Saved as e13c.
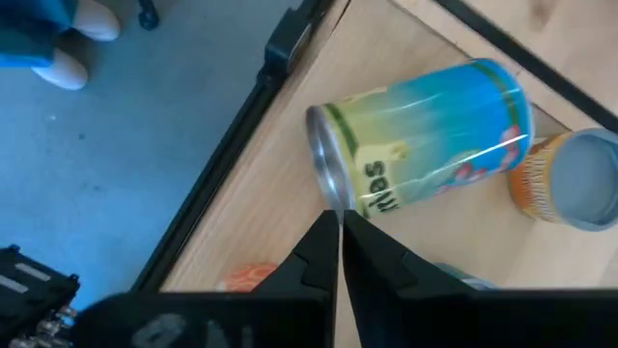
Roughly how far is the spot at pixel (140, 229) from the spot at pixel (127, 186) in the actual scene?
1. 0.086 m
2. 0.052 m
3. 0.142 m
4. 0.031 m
3.
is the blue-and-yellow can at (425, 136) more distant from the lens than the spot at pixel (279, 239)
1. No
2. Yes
1.
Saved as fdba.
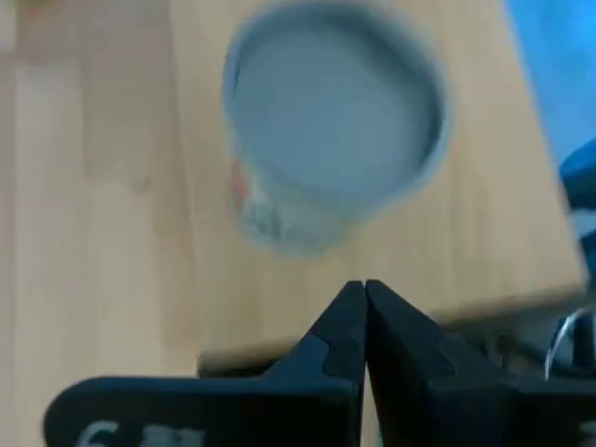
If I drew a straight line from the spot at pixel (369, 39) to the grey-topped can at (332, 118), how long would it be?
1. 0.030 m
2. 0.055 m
1.
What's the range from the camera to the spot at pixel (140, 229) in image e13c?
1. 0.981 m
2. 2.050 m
1.
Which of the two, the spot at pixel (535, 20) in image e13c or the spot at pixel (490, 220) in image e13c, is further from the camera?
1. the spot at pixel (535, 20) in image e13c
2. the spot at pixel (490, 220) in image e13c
1.
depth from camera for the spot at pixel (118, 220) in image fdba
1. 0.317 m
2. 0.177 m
1.
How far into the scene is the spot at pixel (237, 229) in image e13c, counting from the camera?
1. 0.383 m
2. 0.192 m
2.
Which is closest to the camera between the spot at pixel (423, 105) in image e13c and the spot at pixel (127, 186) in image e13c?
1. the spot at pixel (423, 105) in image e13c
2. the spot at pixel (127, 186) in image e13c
1.
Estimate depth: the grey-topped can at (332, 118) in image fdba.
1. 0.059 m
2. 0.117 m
2.
